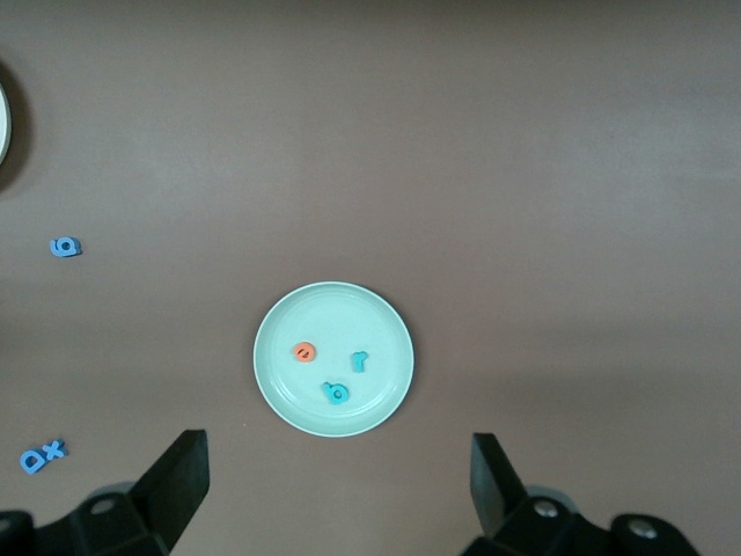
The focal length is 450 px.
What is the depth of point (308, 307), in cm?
56.2
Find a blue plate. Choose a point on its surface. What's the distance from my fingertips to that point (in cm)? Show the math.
Where the fingertips would meet: at (343, 443), depth ≈ 16.4 cm
Blue plate: at (340, 393), depth ≈ 57.1 cm
Ahead = object depth − fingertip depth = 57.1 − 16.4 = 40.7 cm
Right of the fingertips ≈ -3.0 cm
Down from the fingertips ≈ 8.5 cm
Straight-line distance = √(ahead² + right² + down²) = √(40.7² + (-3.0)² + 8.5²) = 41.7 cm
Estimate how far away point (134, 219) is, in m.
0.566
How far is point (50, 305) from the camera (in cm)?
58.5
